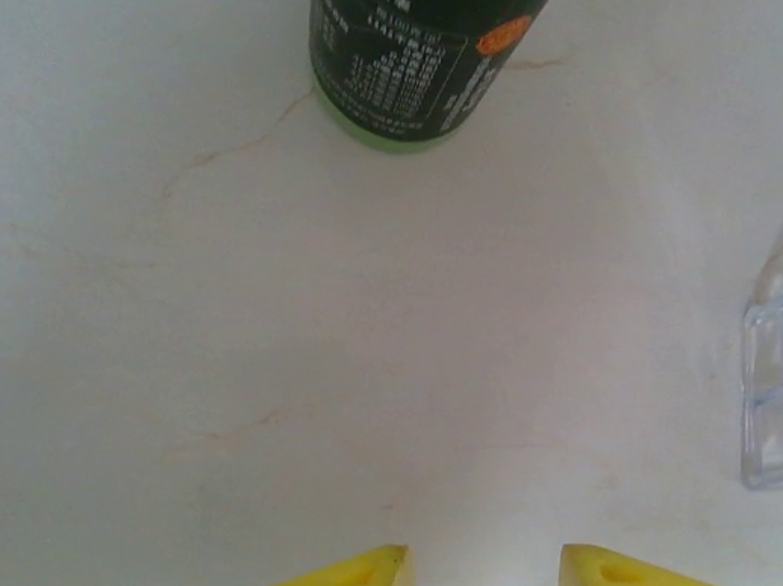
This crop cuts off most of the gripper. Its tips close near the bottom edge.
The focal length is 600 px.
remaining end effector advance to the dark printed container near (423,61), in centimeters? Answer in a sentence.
Along where the gripper points, the separation between its tips and the dark printed container near (423,61) is 6.7 centimeters.

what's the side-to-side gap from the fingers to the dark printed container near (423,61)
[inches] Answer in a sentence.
For the fingers to line up with the dark printed container near (423,61), the hand should shift 0.5 inches to the left.

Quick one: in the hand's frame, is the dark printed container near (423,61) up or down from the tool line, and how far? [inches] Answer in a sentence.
In gripper coordinates, the vertical correction needed to align with the dark printed container near (423,61) is 2.9 inches up.

